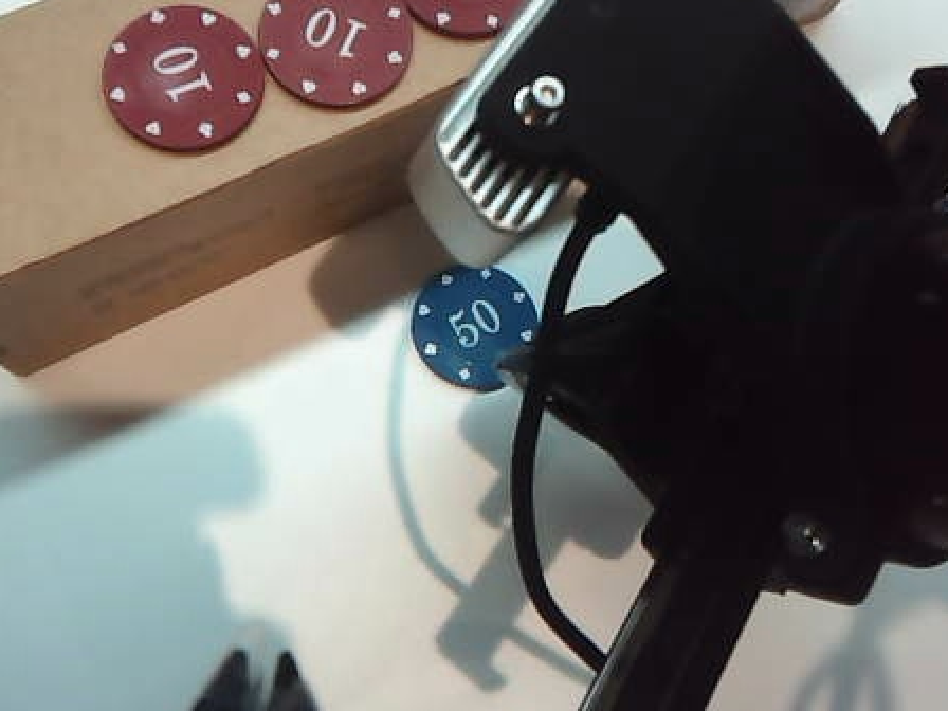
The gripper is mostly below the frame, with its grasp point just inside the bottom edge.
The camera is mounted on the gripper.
What's the spacing between the jaw tips and the cardboard box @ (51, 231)? Measure in centimetres. No need to be exact. Reply in plain English. The cardboard box sits 15 centimeters from the gripper's fingertips.
